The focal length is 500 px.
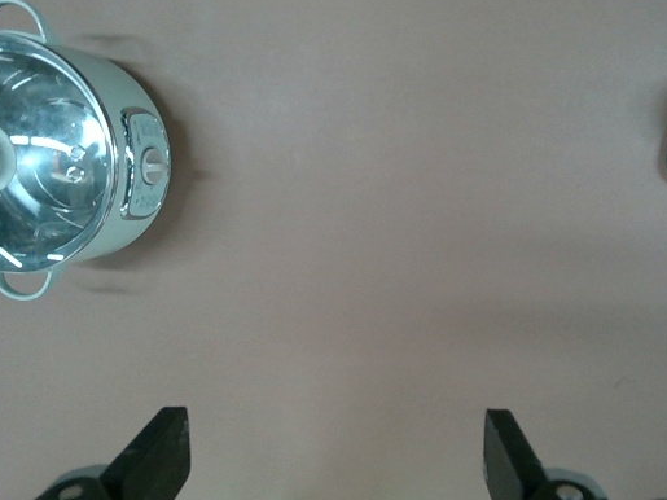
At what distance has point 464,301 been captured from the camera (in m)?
0.625

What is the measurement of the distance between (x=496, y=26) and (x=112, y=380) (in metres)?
0.675

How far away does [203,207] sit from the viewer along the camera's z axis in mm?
650

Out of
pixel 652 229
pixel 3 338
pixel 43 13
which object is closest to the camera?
pixel 652 229

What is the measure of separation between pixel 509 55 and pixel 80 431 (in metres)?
0.759

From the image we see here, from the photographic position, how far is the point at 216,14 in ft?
1.989

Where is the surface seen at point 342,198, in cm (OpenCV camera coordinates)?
(1.2, -6.3, 62.4)

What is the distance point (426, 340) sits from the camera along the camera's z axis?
0.640 meters

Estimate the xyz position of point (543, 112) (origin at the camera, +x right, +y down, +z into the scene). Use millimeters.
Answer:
(247, -163, 573)

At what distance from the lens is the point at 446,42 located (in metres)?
0.575

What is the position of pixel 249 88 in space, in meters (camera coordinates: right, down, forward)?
(-0.101, -0.196, 0.616)

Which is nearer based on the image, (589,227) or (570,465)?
(589,227)

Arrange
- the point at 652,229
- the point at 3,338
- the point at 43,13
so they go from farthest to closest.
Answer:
the point at 3,338
the point at 43,13
the point at 652,229

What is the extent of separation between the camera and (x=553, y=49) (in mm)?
559

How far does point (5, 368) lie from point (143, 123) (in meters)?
0.432

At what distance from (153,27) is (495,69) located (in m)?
0.414

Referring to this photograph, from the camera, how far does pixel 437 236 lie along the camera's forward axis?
615 millimetres

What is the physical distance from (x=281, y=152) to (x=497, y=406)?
1.402 feet

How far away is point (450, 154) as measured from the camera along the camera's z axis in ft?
1.957

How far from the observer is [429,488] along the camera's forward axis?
67.5 cm

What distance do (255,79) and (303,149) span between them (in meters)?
0.101

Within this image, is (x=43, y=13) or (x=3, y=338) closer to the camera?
(x=43, y=13)
